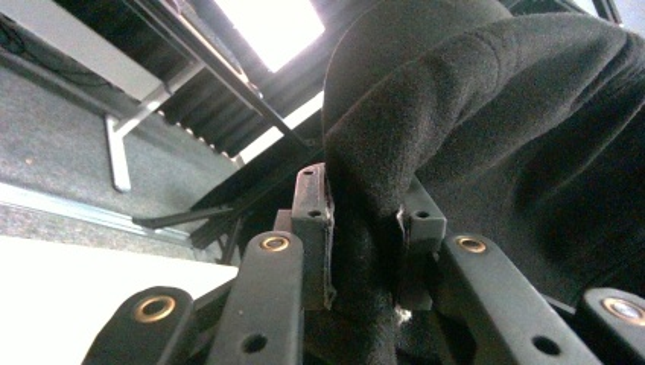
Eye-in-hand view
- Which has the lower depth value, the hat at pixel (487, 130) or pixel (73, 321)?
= hat at pixel (487, 130)
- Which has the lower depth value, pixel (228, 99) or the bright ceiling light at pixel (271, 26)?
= bright ceiling light at pixel (271, 26)
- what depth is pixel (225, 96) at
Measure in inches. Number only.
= 84.9
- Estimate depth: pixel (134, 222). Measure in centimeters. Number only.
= 136.3
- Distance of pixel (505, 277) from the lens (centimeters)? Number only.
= 6.2
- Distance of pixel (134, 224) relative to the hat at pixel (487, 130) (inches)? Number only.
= 59.3
